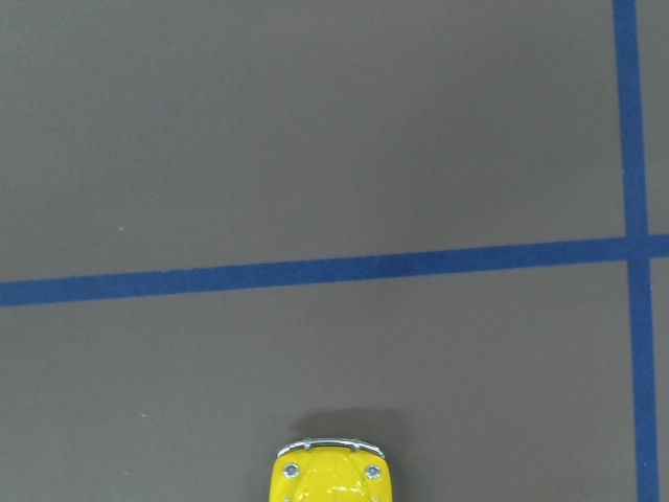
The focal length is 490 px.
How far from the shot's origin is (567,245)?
210 mm

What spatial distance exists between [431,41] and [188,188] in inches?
4.61

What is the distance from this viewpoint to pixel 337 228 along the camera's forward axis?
20.3 cm

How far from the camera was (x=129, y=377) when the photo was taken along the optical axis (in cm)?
20.0

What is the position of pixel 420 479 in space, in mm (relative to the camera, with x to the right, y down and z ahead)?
(38, 99, 212)

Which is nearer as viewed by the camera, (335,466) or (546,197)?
(335,466)

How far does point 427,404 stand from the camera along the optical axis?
0.210m

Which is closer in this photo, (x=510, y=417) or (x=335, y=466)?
(x=335, y=466)

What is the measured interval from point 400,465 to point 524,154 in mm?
144

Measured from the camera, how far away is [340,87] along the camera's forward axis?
0.655 feet

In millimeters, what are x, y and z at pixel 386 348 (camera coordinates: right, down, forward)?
(22, 41, 207)

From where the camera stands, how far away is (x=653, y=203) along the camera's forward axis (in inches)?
8.34

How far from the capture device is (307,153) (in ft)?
0.657

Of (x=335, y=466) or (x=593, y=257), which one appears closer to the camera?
(x=335, y=466)

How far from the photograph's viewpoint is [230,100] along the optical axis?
0.197 meters

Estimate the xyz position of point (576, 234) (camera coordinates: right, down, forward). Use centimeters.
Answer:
(10.5, -0.8, 21.0)

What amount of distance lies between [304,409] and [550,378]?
10.8cm

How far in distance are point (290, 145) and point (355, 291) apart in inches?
2.61

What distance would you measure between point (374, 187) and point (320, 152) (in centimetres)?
2.7

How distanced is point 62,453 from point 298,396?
3.94 inches

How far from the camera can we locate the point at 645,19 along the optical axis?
0.679 ft
